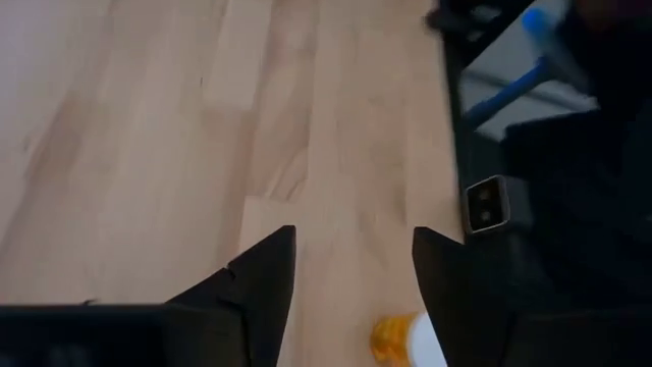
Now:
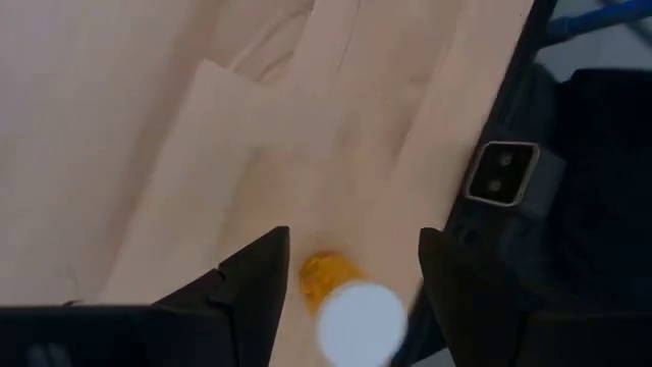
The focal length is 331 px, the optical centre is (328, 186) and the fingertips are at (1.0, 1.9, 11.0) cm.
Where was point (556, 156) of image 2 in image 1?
[519, 179]
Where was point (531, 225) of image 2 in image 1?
[526, 235]
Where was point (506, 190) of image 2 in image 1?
[495, 215]
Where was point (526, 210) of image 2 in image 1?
[517, 222]
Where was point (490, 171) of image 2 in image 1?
[478, 207]
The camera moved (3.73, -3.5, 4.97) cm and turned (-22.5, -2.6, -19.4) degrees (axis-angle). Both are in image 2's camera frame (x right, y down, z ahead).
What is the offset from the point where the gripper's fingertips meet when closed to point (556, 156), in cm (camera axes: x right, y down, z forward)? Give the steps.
Match in image 1: (519, 179)
Lens distortion: small
With the camera's turn undone = (519, 179) rotated by (22.5, 2.6, 19.4) degrees = (563, 117)
Parallax in y = 117 - 156 = -39 px
Pixels from centre = 117 - 186 = -69 px
Depth = (focal length × move down - pixels from centre × move ahead) / parallax = (331 × (-3.5) - (-69) × 4.97) / (-39) = (-1158.5 - (-342.93)) / (-39) = -815.57 / (-39) = 20.9 cm
Right of the camera ≈ 14.6 cm
Down from the camera ≈ -1.9 cm
From the fingertips = (right, down, depth) - fingertips = (14.6, -1.9, 20.9) - (1.0, 1.9, 11.0) = (13.6, -3.8, 9.9) cm
Between the fingers? no
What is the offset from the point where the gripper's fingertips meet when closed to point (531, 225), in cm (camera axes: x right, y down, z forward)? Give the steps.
Match in image 1: (526, 235)
Lens distortion: small
With the camera's turn undone = (526, 235) rotated by (22.5, 2.6, 19.4) degrees = (537, 173)
Parallax in y = 173 - 225 = -52 px
Pixels from centre = 173 - 186 = -13 px
Depth = (focal length × move down - pixels from centre × move ahead) / parallax = (331 × (-3.5) - (-13) × 4.97) / (-52) = (-1158.5 - (-64.61)) / (-52) = -1093.89 / (-52) = 21.0 cm
Right of the camera ≈ 13.1 cm
Down from the camera ≈ 2.6 cm
From the fingertips = (right, down, depth) - fingertips = (13.1, 2.6, 21.0) - (1.0, 1.9, 11.0) = (12.1, 0.7, 10.0) cm
Between the fingers? no
